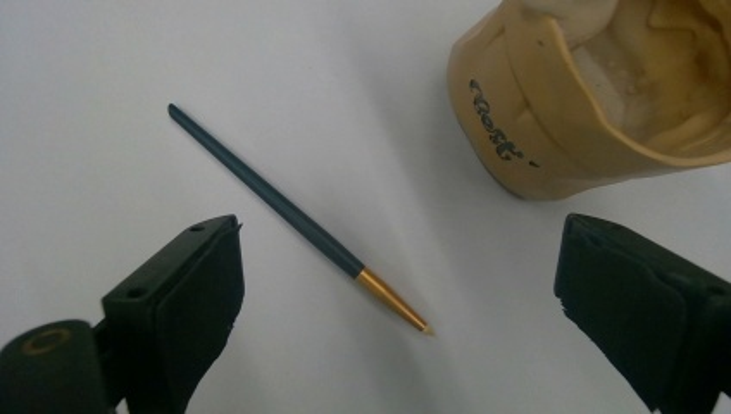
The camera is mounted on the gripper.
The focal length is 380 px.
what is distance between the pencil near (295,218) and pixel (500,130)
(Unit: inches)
Around 3.4 inches
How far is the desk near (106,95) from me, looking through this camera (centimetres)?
Around 16.6 centimetres
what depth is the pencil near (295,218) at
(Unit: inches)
Around 6.2 inches
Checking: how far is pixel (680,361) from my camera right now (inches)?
Around 2.4 inches
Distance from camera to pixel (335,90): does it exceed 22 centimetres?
No
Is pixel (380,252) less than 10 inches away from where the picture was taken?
Yes
